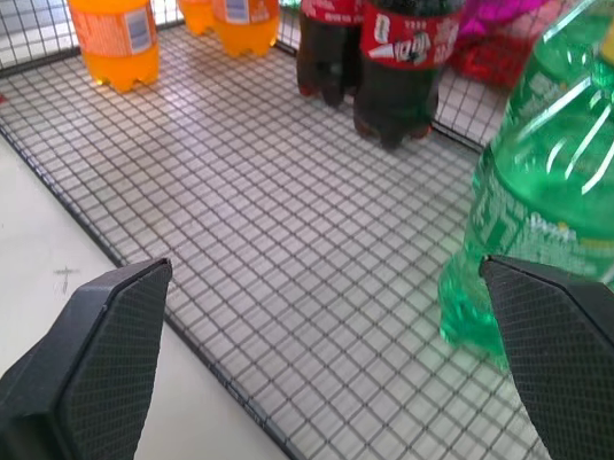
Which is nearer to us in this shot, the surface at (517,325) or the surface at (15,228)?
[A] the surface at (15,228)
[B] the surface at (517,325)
B
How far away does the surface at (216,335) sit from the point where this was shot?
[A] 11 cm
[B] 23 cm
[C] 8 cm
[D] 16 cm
B
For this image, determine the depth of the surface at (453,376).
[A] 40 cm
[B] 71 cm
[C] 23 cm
C
